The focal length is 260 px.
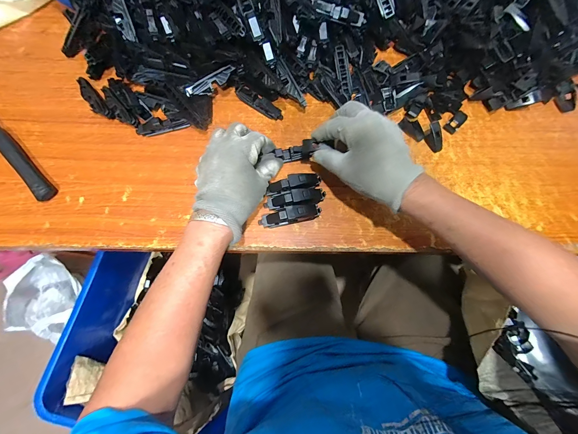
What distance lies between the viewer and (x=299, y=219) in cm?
34.5

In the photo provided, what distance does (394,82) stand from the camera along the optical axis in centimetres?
40.4

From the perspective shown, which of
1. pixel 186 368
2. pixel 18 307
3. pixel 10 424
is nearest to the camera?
pixel 186 368

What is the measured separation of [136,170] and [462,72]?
50.9 cm

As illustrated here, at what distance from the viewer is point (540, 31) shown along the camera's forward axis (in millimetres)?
382

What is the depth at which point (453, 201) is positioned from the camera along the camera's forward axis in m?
0.271

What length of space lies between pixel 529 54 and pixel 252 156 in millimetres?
433

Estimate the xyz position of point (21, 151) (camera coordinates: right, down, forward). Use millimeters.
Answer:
(-368, -89, 363)

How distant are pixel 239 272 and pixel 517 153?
679 mm

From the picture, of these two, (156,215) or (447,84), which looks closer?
(156,215)

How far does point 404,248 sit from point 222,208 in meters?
0.240

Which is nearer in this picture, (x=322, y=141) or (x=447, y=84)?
(x=322, y=141)

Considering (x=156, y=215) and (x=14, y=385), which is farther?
(x=14, y=385)

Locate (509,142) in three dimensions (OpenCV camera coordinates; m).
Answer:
(0.333, -0.111, 0.398)

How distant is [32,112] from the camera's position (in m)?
0.386

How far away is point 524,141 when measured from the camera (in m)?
0.400

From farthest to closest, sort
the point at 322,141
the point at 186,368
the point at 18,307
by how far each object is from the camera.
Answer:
the point at 18,307 > the point at 322,141 > the point at 186,368

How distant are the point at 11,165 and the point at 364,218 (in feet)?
1.543

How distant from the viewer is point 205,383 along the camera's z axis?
70.9 centimetres

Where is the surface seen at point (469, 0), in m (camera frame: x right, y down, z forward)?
(0.267, -0.320, 0.392)

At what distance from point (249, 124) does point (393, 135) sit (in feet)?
0.678

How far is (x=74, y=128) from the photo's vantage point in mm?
383

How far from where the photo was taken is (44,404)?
53.5 centimetres
